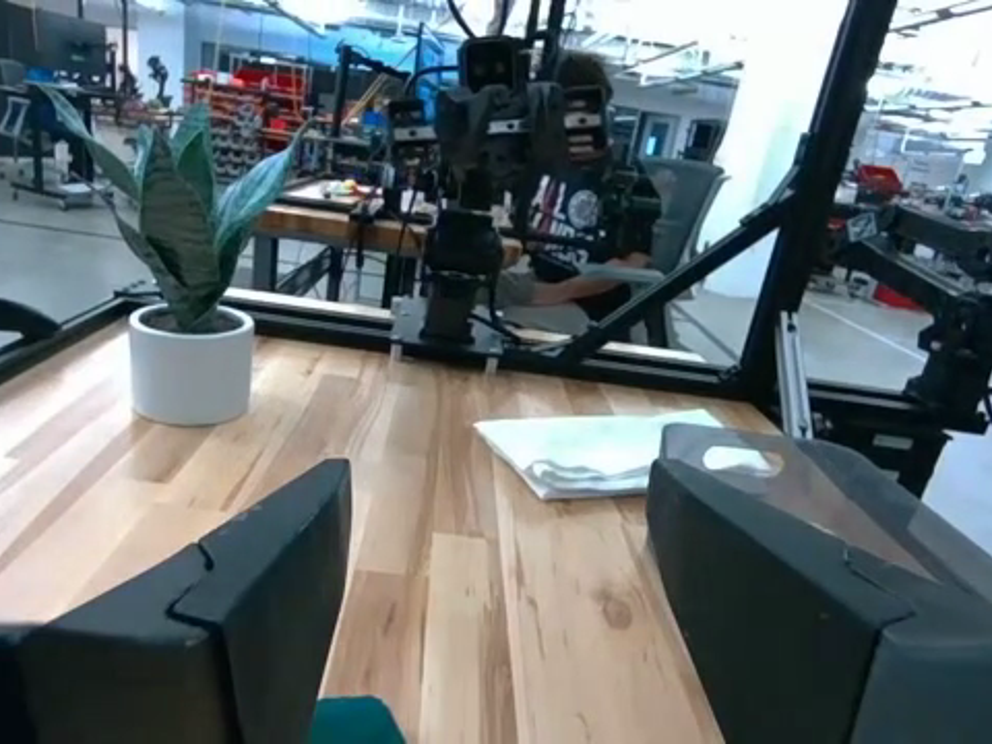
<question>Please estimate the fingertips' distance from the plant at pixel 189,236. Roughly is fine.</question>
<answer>442 millimeters</answer>
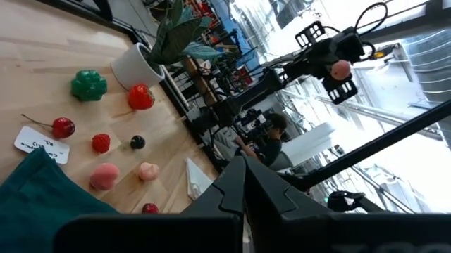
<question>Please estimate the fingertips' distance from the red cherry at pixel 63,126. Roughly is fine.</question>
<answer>260 millimeters</answer>
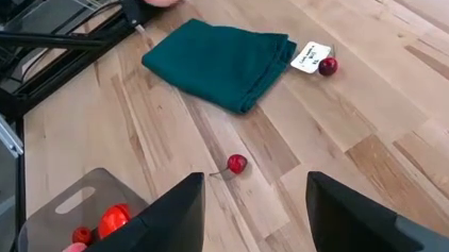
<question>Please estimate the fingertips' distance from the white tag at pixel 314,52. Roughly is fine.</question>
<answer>387 millimeters</answer>
